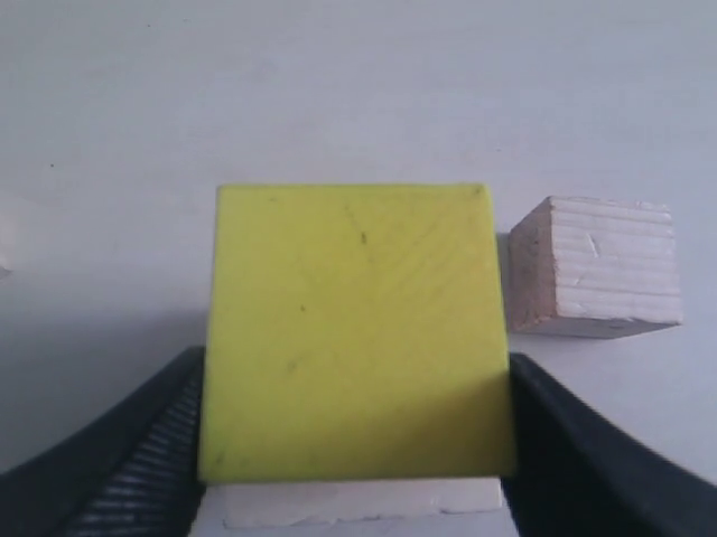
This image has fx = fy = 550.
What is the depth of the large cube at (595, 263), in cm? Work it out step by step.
True size ~ 5.9 cm
Edge pixels: (595, 199), (595, 336)
Size in the image = 336 - 199 = 137 px
Distance = focal length * true size / size in the image = 550 * 5.9 / 137 = 23.7 cm
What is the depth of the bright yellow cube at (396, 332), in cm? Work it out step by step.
True size ~ 5.3 cm
Edge pixels: (210, 334), (504, 331)
Size in the image = sqrt((504 - 210)**2 + (334 - 331)**2) = 294 px
Distance = focal length * true size / size in the image = 550 * 5.3 / 294 = 9.9 cm
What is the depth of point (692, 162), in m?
0.285
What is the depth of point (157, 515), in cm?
8.5
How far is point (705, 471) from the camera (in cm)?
24.4
